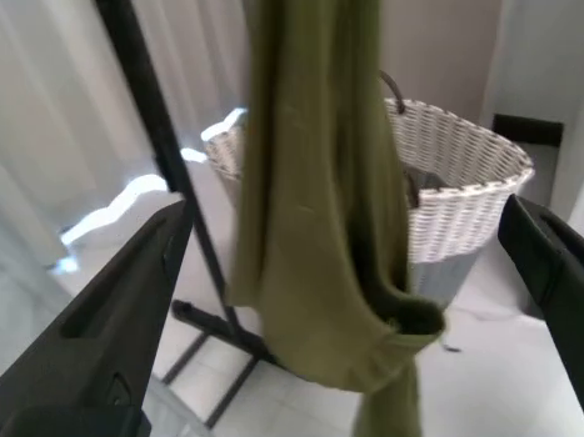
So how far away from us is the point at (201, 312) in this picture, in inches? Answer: The camera is 38.3 in from the point at (201, 312).
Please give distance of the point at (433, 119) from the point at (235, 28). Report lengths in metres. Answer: Around 1.098 m, point to point.
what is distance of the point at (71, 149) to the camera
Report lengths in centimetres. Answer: 118.5 cm from the camera.
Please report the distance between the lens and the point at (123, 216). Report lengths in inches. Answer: Its depth is about 52.2 in.
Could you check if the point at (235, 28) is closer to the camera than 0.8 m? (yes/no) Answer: no
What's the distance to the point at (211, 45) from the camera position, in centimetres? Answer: I'd estimate 152.9 cm.
